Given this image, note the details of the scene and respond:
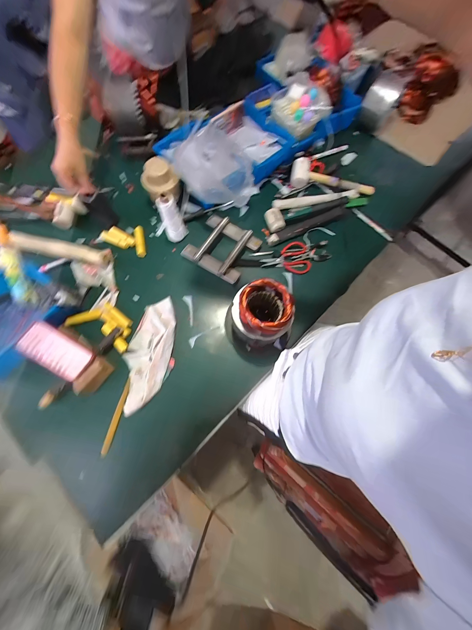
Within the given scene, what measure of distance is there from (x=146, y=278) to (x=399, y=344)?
2.191ft

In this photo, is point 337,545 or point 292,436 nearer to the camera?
point 292,436

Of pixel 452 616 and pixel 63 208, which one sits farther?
pixel 63 208

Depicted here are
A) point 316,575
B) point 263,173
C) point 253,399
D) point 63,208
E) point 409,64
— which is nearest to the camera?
point 253,399

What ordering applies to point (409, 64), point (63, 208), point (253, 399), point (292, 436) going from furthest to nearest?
point (409, 64) → point (63, 208) → point (253, 399) → point (292, 436)

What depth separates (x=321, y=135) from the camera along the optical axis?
2.838ft

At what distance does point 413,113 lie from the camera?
3.298 feet

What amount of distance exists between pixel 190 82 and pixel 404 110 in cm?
93.2

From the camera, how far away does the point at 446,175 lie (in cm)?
101.0

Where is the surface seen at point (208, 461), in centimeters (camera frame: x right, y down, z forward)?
(-13.0, 68.8, 108.9)

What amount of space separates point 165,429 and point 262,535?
2.829 feet

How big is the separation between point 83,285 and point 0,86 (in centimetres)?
102.4

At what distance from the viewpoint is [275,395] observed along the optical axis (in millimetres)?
512

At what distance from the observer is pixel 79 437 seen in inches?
23.34

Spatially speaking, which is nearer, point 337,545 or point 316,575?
point 337,545

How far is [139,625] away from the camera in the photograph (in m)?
0.181

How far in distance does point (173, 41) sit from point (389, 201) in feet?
3.441

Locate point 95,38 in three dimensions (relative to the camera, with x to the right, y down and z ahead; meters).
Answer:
(-0.504, -0.989, 0.828)

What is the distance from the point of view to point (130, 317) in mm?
693

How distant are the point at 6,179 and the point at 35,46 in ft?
3.471

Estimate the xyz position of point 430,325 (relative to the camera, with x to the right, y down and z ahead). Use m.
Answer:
(0.180, 0.010, 0.214)

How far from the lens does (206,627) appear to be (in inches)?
36.47

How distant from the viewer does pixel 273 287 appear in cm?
56.2
